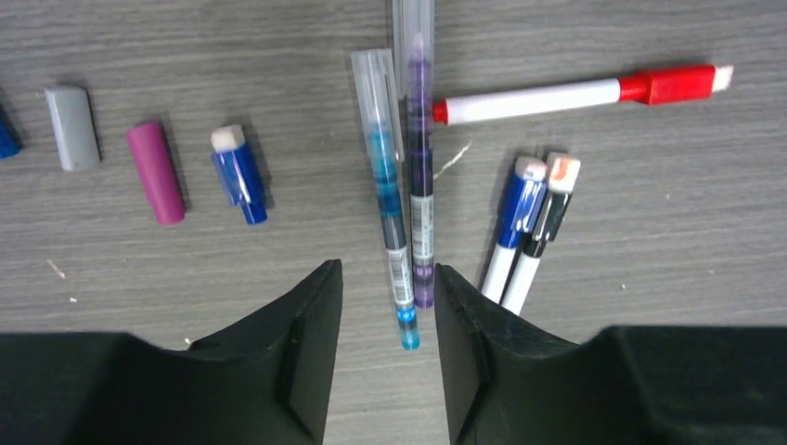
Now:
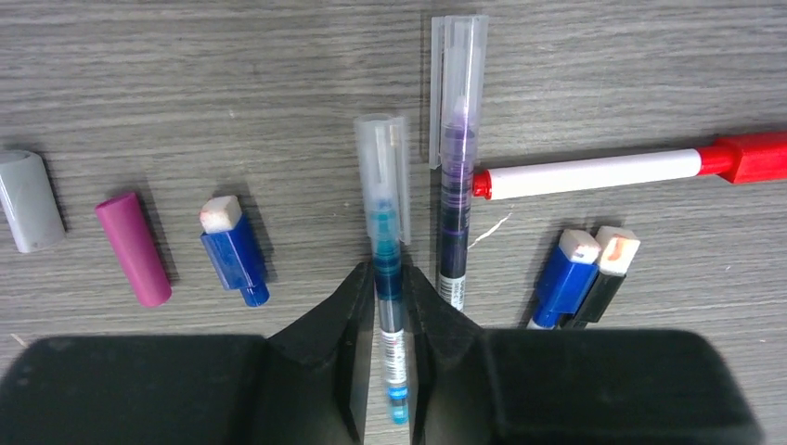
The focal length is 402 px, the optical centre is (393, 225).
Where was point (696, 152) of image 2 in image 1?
[617, 80]
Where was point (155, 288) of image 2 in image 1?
[171, 209]
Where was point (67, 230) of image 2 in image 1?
[101, 159]
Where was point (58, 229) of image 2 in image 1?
[94, 156]
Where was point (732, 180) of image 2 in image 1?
[648, 103]
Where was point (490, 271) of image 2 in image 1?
[457, 198]
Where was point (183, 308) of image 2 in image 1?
[193, 234]
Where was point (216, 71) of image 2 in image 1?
[227, 18]
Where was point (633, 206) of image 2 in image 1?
[575, 135]
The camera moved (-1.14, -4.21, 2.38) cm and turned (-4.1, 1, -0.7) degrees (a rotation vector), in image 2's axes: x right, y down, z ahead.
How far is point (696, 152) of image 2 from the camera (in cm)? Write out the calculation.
Same point in image 1: (617, 80)
Lens distortion: small
Corrected for the turn = (617, 80) rotated by (4.1, -1, 0.7) degrees = (616, 51)
Disparity in y = 51 − 152 = -101 px
Pixels from centre = 51 − 225 = -174 px
Depth = (focal length × move down − pixels from centre × move ahead) ÷ disparity = (402 × (-4.21) − (-174) × 2.38) ÷ (-101) = (-1692.42 − (-414.12)) ÷ (-101) = -1278.3 ÷ (-101) = 12.7 cm
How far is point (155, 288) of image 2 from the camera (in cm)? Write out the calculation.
Same point in image 1: (171, 209)
Lens distortion: small
Corrected for the turn = (171, 209) rotated by (4.1, -1, 0.7) degrees = (161, 177)
Disparity in y = 177 − 288 = -111 px
Pixels from centre = 177 − 225 = -48 px
Depth = (focal length × move down − pixels from centre × move ahead) ÷ disparity = (402 × (-4.21) − (-48) × 2.38) ÷ (-111) = (-1692.42 − (-114.24)) ÷ (-111) = -1578.18 ÷ (-111) = 14.2 cm
